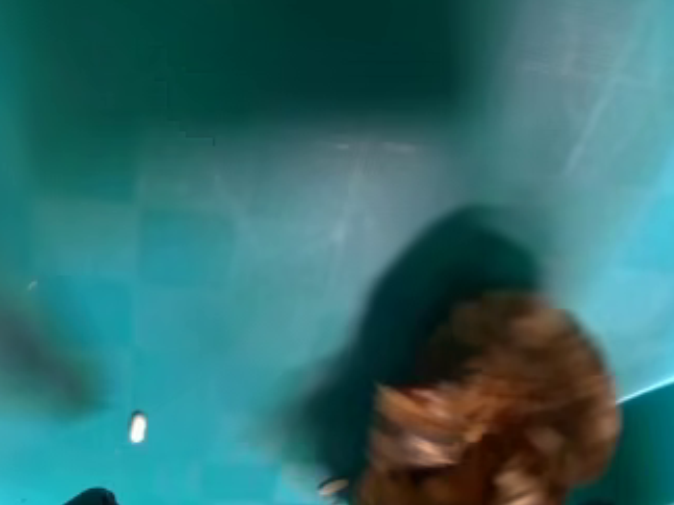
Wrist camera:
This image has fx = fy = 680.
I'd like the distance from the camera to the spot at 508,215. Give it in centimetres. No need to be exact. Somewhere near 9 centimetres.
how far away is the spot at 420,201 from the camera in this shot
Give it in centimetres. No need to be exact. That's 8 centimetres.
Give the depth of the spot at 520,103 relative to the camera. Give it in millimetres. Depth: 77 millimetres.
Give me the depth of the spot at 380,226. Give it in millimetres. About 86 millimetres from the camera.
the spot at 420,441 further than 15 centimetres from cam No
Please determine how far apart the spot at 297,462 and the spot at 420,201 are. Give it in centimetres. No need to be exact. 6 centimetres or so.
